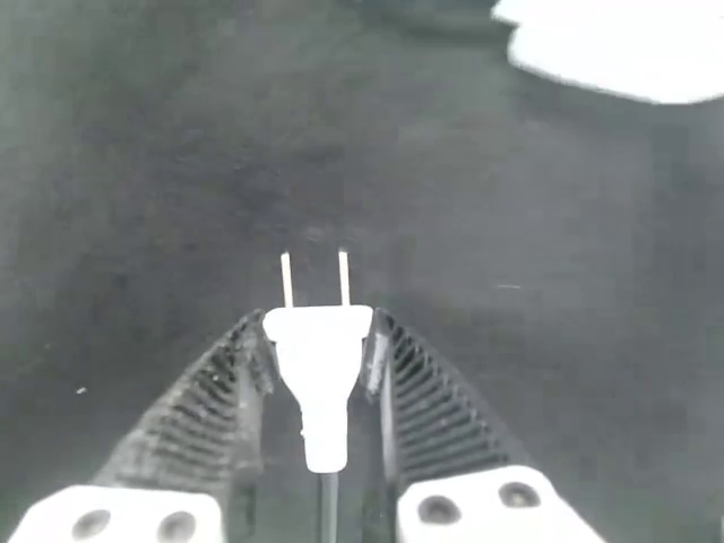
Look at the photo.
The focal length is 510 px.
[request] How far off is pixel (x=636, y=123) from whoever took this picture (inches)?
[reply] 5.3 inches or so.
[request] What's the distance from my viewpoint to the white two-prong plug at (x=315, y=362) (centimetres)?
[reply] It's 12.0 centimetres away.
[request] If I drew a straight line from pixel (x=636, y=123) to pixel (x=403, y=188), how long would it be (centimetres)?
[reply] About 6.3 centimetres apart.
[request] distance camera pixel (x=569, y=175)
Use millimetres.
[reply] Looks like 137 millimetres.
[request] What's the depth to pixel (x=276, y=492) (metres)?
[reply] Estimated at 0.147 metres.
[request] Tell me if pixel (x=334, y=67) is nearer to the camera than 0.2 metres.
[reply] yes
